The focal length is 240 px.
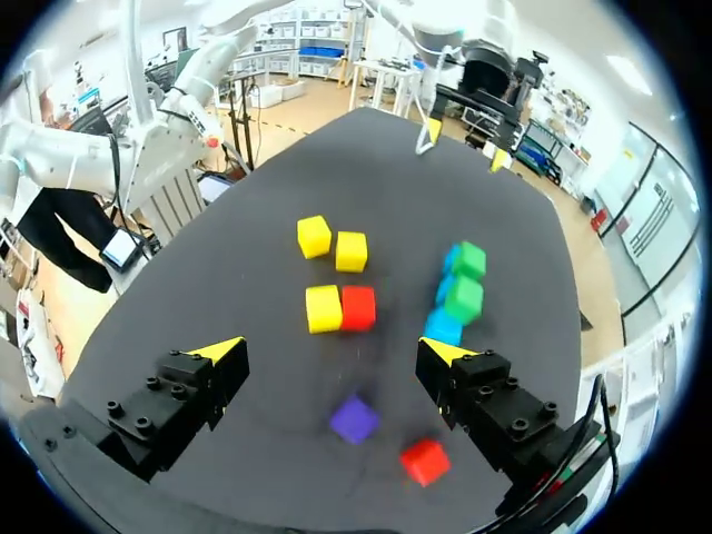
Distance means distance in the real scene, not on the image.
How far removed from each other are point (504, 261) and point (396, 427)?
0.284 meters

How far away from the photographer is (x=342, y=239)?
0.254 meters

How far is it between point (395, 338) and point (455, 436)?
127 mm

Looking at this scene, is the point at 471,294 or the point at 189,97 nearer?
the point at 471,294

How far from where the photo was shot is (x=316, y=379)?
192mm

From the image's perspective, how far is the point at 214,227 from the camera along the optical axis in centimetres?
28.2

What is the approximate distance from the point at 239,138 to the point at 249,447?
7.841ft

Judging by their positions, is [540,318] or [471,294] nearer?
[471,294]

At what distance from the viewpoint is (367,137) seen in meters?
0.479

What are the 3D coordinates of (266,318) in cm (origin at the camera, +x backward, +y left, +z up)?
(-22.2, 7.5, -5.9)

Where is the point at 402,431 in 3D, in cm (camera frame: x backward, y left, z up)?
(-16.7, -5.5, -15.7)

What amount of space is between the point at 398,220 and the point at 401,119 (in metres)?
0.456

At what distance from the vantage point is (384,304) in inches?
9.65

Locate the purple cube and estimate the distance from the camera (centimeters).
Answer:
[354,421], 14.8 centimeters

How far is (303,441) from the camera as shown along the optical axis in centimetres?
15.6

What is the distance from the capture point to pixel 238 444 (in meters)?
0.144

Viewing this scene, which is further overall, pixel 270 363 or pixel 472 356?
pixel 270 363

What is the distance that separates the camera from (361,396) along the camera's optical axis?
0.186 meters
